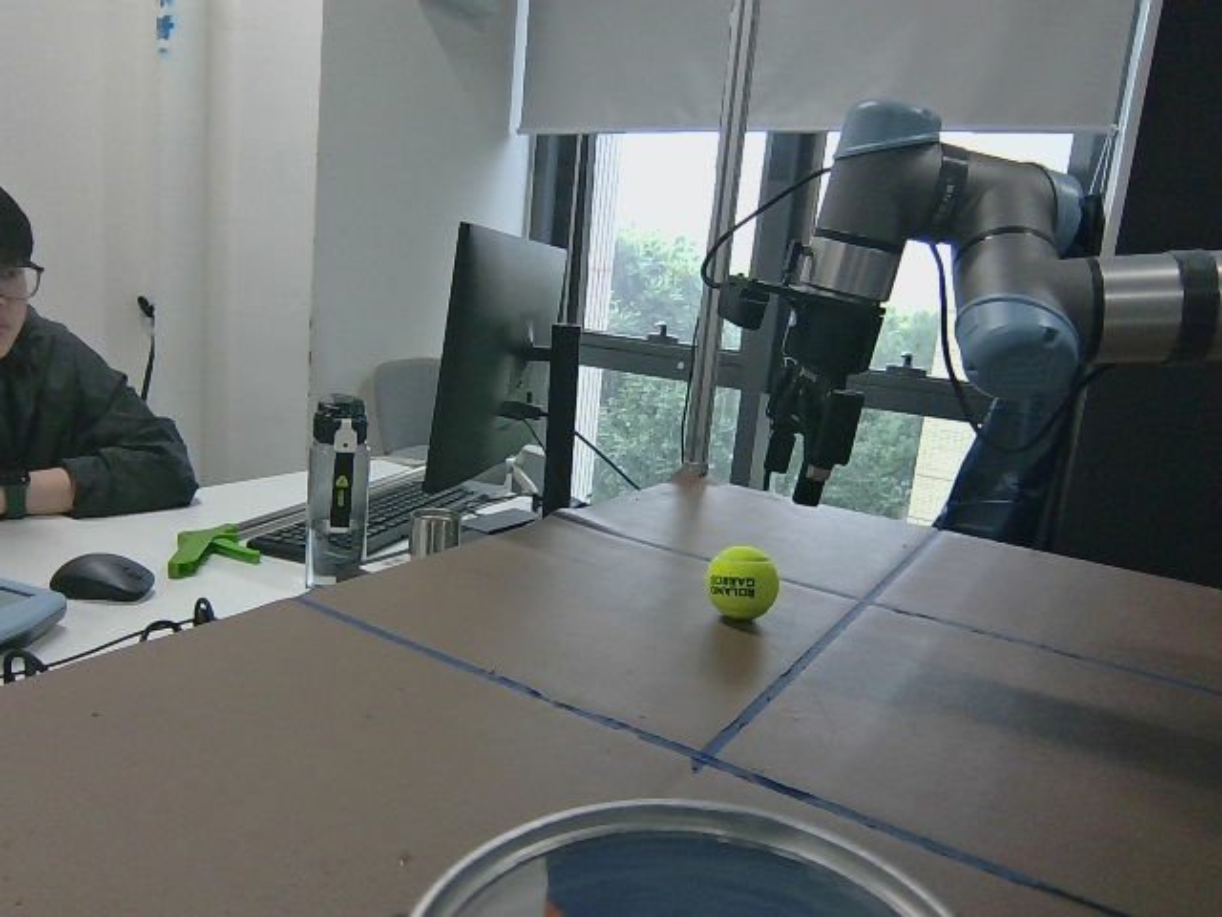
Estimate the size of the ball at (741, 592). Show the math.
Real size ≈ 6.6 cm
Edge pixels: (741, 547), (741, 619)
Size in the image = 619 - 547 = 72 px
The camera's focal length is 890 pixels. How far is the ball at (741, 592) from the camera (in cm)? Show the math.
Depth = focal length * real size / size in the image = 890 * 6.6 / 72 = 81.6 cm
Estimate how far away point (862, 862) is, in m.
0.481
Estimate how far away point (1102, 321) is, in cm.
63.0
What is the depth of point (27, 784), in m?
0.476
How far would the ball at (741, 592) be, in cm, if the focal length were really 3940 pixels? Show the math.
Depth = focal length * real size / size in the image = 3940 * 6.6 / 72 = 361.2 cm
